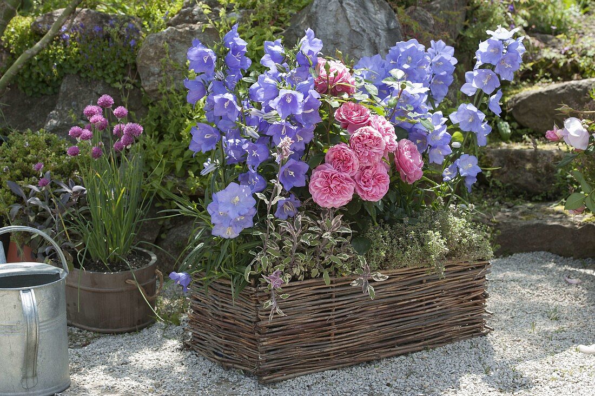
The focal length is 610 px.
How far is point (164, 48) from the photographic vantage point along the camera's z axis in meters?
4.04

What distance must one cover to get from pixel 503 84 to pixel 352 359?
3659 millimetres

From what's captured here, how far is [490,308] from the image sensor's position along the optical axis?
3453mm

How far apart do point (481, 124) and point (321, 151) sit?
0.84 meters

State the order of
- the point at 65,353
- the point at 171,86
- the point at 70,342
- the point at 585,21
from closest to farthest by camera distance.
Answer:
1. the point at 65,353
2. the point at 70,342
3. the point at 171,86
4. the point at 585,21

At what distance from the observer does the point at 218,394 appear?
2.57 meters

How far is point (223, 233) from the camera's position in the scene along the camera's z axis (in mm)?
2418

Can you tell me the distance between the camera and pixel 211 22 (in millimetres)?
4016

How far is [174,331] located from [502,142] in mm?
3252

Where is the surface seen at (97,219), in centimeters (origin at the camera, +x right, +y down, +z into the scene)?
(-103, 11, 313)

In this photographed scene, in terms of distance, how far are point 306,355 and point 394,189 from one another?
873mm

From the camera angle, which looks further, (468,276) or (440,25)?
(440,25)

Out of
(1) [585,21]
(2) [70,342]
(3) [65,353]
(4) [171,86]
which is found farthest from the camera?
(1) [585,21]

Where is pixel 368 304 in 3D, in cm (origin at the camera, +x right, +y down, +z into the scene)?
(31, 47, 271)

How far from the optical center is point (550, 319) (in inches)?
129

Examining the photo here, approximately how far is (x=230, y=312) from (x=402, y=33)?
106 inches

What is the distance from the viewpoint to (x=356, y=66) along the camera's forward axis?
10.1ft

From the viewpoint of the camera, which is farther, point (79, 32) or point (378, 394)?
point (79, 32)

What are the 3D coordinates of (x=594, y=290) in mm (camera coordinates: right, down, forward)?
(1771, 550, 3643)

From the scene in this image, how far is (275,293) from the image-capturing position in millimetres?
2479

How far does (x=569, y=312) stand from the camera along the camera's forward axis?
11.0ft

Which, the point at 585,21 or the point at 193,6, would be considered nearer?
the point at 193,6

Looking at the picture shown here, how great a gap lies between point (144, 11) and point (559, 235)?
3.44 meters
